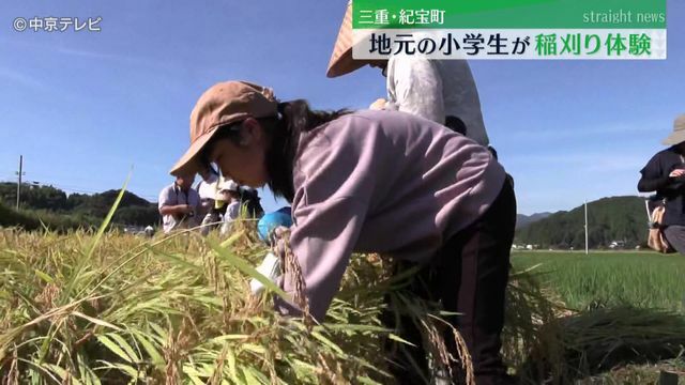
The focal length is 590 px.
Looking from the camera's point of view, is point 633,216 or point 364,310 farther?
point 633,216

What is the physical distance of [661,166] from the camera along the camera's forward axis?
2.89 meters

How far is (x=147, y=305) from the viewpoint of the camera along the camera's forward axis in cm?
107

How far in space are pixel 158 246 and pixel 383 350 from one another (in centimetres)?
58

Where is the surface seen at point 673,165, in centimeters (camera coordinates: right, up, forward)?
(161, 13, 285)

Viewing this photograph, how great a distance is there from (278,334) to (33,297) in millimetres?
480

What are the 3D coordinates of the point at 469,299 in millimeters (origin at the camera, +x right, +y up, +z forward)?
(278, -236, 1289)

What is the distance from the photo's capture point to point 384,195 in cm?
125

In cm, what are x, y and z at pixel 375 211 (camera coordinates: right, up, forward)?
(7, -4, 126)

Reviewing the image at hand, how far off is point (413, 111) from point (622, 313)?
1.20 m

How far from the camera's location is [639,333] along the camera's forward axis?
2.12 m

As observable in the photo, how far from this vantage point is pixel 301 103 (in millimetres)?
1313

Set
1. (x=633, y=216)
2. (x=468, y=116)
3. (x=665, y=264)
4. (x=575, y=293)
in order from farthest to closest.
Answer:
(x=633, y=216)
(x=665, y=264)
(x=575, y=293)
(x=468, y=116)

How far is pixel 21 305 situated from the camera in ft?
3.33

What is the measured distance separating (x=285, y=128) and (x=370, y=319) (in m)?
0.47

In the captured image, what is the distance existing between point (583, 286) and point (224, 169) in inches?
150

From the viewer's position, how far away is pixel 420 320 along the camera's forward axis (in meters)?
1.33

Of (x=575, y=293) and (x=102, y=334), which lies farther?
(x=575, y=293)

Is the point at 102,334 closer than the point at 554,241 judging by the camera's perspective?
Yes

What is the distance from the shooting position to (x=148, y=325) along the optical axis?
1.04 metres

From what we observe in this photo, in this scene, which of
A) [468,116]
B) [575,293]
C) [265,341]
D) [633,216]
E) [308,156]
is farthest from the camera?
[633,216]

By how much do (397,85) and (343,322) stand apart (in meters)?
0.85

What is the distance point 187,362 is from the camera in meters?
0.94
